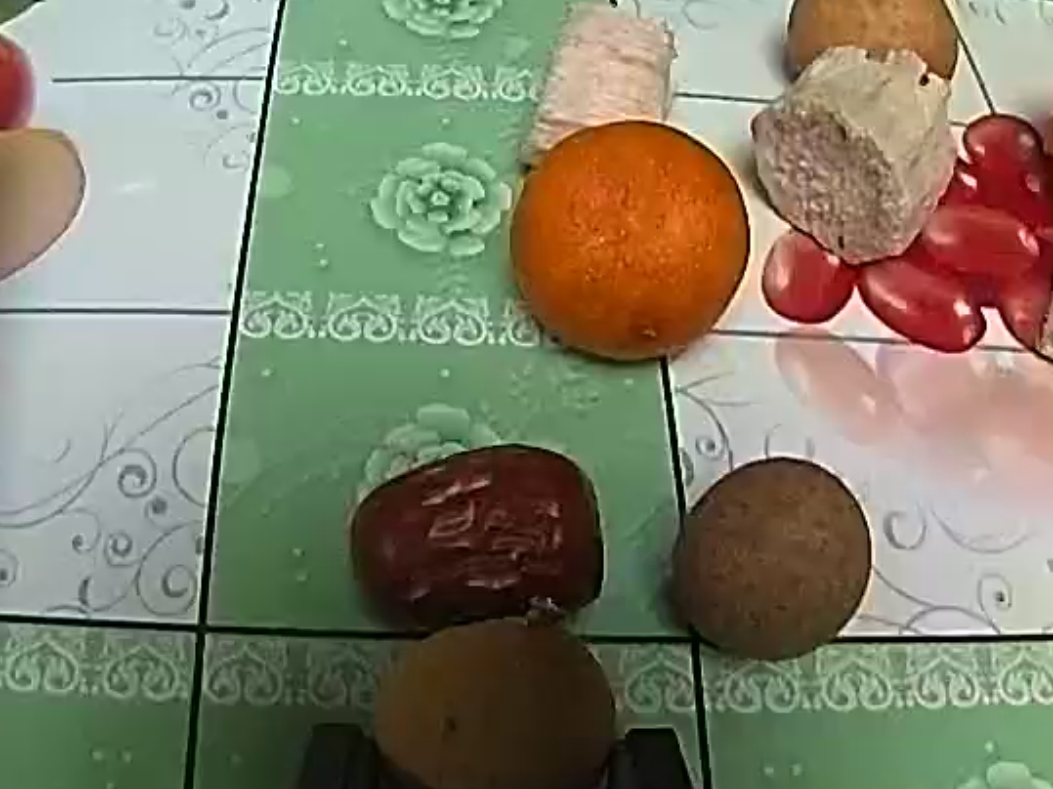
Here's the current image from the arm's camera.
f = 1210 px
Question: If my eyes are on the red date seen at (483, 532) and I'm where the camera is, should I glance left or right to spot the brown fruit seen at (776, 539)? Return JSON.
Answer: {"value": "right"}

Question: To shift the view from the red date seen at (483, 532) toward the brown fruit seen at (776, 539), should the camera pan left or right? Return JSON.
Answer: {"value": "right"}

